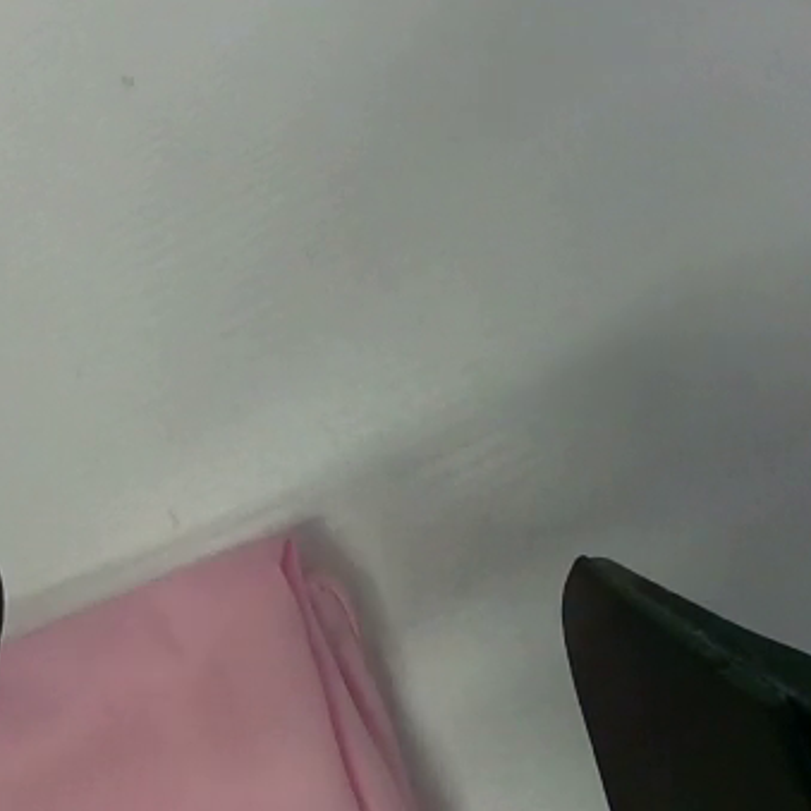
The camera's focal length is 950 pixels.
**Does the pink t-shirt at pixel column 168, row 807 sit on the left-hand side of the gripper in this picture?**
Yes.

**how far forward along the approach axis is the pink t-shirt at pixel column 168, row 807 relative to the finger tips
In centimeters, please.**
1.1 cm forward.

